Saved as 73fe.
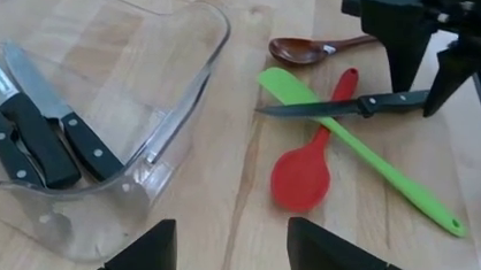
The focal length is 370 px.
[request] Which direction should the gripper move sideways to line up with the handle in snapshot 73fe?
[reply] Left.
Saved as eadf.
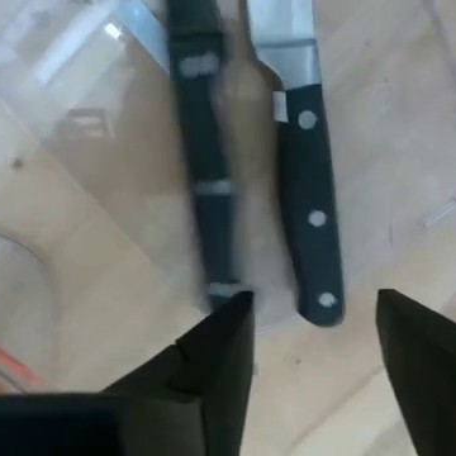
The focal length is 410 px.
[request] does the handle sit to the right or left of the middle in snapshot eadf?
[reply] Right.
